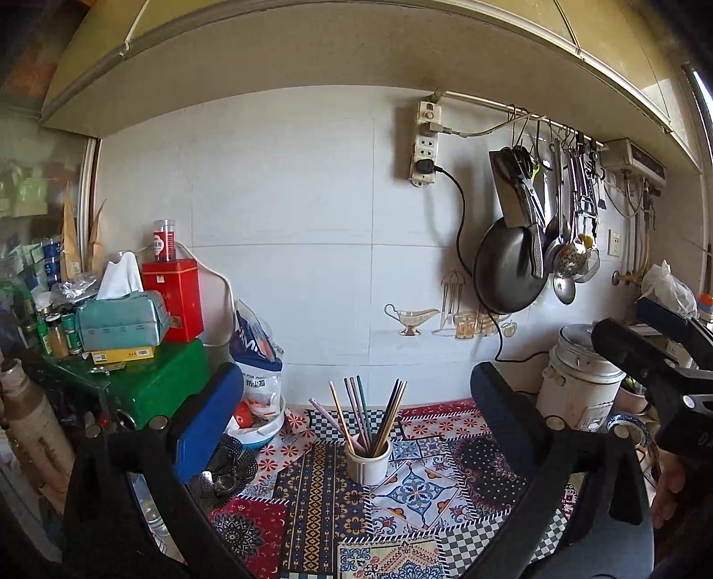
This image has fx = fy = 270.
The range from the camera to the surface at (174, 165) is 0.538 m.
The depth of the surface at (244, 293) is 0.611 m.
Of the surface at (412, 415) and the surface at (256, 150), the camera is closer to the surface at (256, 150).
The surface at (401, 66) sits 0.417 m from the camera.
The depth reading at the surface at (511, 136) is 0.540 m.
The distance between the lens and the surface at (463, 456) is 0.518 m.
